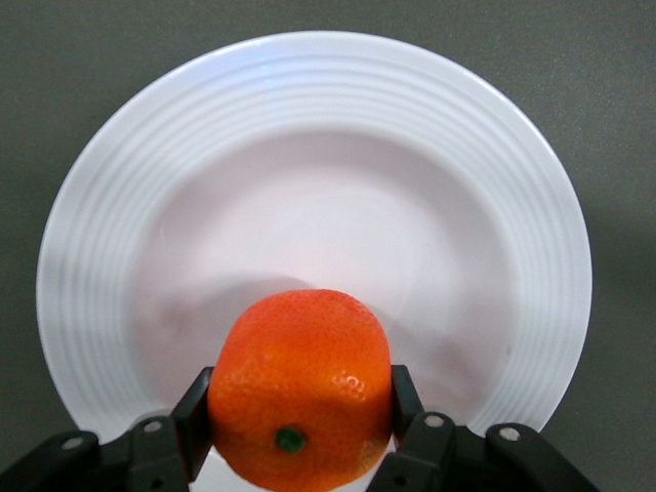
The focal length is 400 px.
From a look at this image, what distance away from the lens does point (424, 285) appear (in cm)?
18.1

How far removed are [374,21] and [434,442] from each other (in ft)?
0.51

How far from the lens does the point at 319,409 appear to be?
0.393ft

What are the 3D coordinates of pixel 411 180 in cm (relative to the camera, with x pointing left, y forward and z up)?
(-3.3, 16.2, 2.8)

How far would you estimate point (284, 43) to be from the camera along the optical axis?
13.1 cm

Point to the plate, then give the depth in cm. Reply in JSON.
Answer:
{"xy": [123, 185], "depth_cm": 13.9}

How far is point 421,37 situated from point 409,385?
0.451 ft

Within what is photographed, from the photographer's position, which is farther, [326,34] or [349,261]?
[349,261]

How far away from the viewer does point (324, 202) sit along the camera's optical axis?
0.17 metres

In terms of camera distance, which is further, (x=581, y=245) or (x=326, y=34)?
(x=581, y=245)

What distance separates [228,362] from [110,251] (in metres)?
0.06

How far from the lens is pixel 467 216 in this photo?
16.2 cm

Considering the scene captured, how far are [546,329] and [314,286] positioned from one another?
0.10m

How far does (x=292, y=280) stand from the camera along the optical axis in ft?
0.59

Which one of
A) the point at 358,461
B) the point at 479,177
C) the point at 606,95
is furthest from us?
the point at 606,95

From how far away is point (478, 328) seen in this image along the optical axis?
17.6cm

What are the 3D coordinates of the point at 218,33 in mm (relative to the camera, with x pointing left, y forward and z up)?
(45, 157, 87)

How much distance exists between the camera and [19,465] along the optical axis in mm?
96
